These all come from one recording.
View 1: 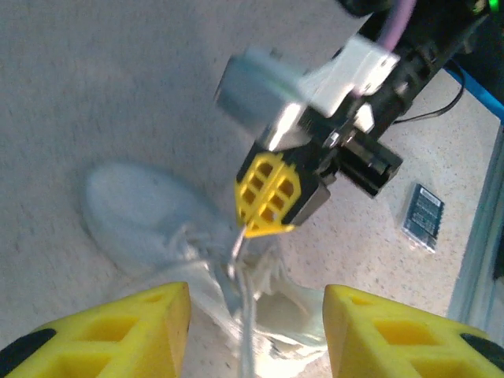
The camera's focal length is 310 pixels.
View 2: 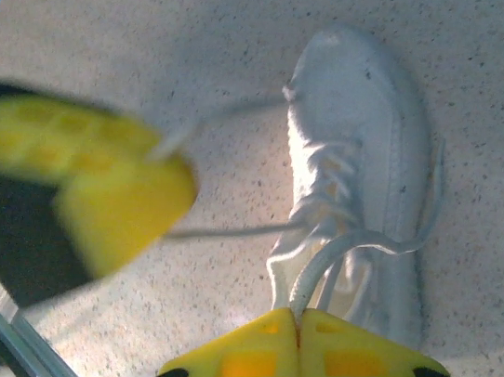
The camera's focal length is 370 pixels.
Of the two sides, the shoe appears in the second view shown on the right.
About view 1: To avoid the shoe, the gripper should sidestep right.
